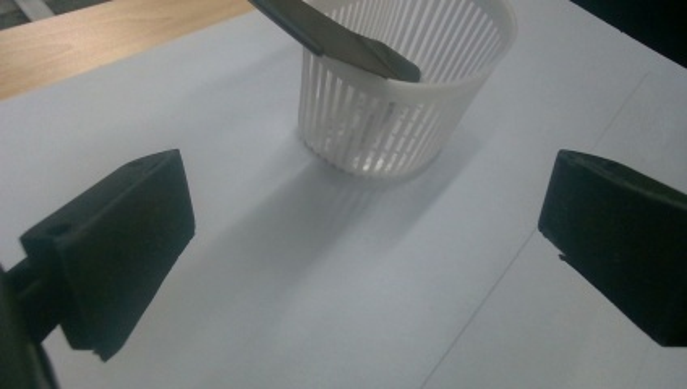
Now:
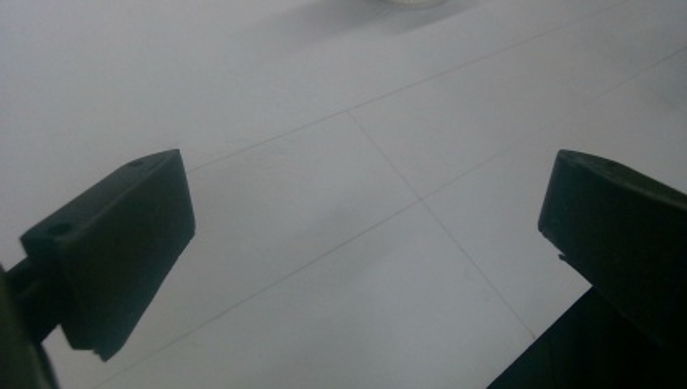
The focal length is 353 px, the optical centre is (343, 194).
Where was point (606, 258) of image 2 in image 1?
on the gripper
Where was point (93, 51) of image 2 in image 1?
out of view
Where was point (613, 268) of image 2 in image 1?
on the gripper
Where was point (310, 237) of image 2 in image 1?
out of view
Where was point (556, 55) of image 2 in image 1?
hidden
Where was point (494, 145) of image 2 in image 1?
out of view
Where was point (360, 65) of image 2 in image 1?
[351, 345]
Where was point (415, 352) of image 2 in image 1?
out of view
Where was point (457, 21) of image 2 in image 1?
[463, 188]
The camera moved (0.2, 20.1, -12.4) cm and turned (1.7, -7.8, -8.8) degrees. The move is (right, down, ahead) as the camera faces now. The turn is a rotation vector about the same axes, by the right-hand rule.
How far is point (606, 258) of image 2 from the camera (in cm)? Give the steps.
In image 1: it moves with the camera, so can't triangulate
Estimated depth ≈ 7.2 cm
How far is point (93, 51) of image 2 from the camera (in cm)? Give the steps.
In image 1: out of view, so can't triangulate
Estimated depth ≈ 26.9 cm
